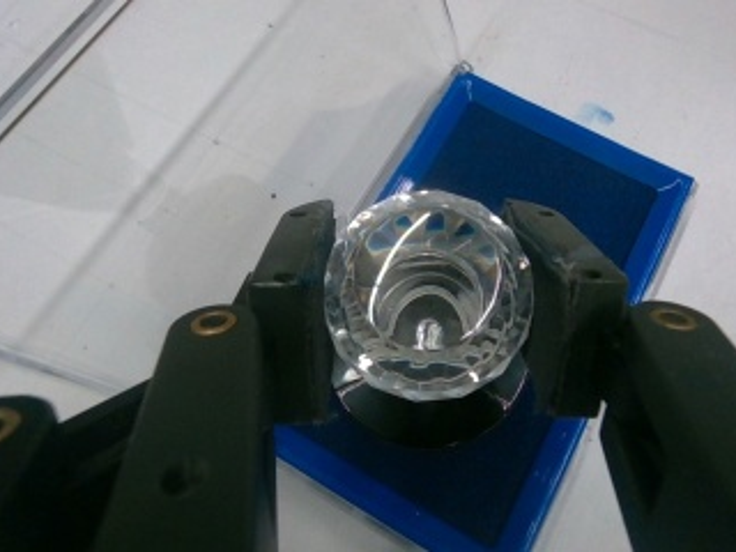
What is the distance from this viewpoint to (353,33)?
191 millimetres

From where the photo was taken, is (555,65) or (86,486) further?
(555,65)

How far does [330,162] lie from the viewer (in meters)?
0.175

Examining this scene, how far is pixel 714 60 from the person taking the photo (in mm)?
181

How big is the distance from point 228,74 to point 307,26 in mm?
36

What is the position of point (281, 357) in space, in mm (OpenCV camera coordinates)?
(-14, 13, 83)

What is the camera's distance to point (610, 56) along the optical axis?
184mm

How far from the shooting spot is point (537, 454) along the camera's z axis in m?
0.130

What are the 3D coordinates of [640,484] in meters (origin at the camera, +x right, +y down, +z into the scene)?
(0.038, 0.029, 0.067)

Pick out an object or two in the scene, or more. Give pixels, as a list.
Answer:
- stamp [428, 290]

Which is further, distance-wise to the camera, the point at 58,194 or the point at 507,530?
the point at 58,194

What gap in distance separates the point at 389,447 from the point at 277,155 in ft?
0.346

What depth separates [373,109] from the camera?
181 millimetres

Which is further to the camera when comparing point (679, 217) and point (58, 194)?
point (58, 194)

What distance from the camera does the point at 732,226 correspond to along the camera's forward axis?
16.1 cm

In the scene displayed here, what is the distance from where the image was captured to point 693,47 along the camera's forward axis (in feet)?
0.602

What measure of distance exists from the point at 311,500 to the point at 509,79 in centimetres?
15.8

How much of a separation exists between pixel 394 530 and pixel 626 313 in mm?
84
